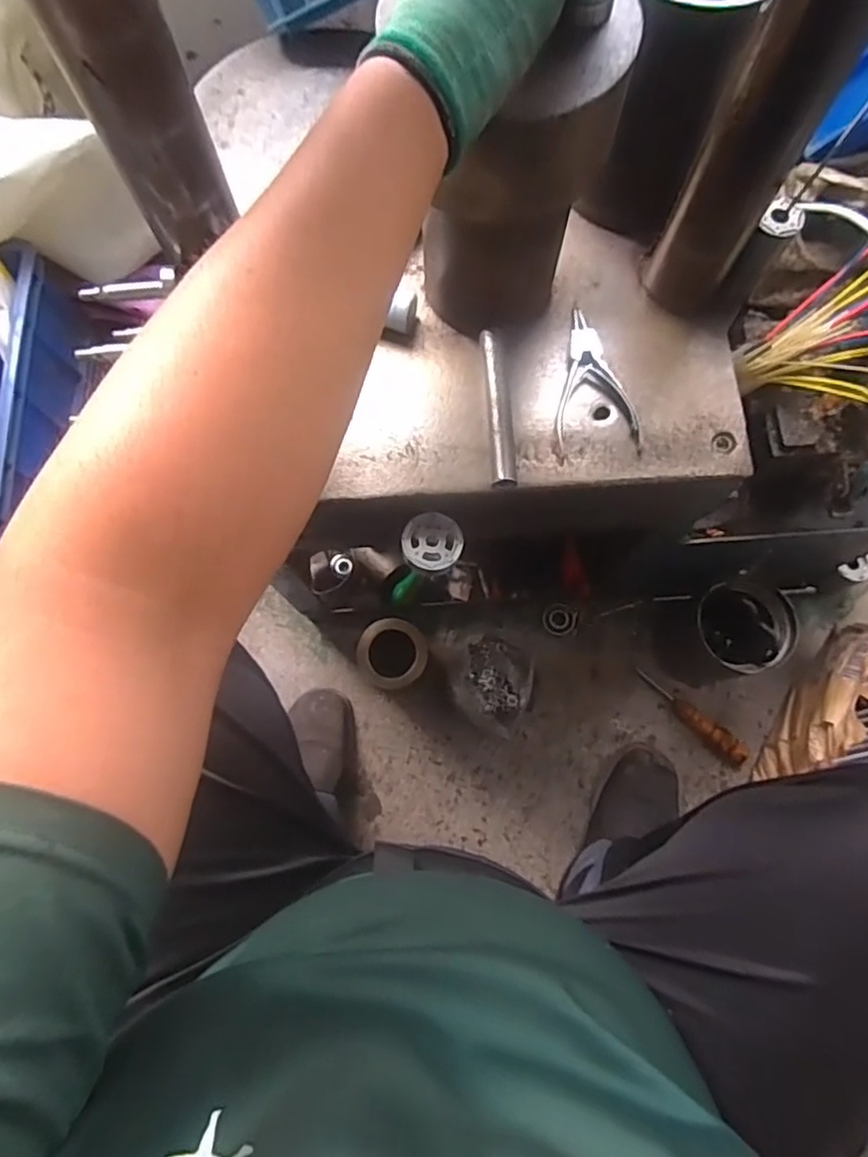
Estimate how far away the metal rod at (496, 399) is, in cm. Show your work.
Opposite edges: (492, 331), (506, 487)
Physical size parallel to the image plane ≈ 13.0 cm
Size in the image = √((506 − 492)² + (487 − 331)²) = 157 px
Focal length ≈ 630 px
Depth = focal length × physical size ÷ size in the image = 630 × 13.0 ÷ 157 = 52.2 cm
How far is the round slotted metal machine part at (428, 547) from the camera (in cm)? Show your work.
Opposite edges: (399, 544), (464, 544)
Physical size parallel to the image plane ≈ 5.6 cm
Size in the image = 464 − 399 = 65 px
Depth = focal length × physical size ÷ size in the image = 630 × 5.6 ÷ 65 = 54.3 cm
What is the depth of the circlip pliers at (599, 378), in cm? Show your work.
Opposite edges: (575, 308), (639, 452)
Physical size parallel to the image plane ≈ 13.4 cm
Size in the image = √((639 − 575)² + (452 − 308)²) = 158 px
Depth = focal length × physical size ÷ size in the image = 630 × 13.4 ÷ 158 = 53.4 cm
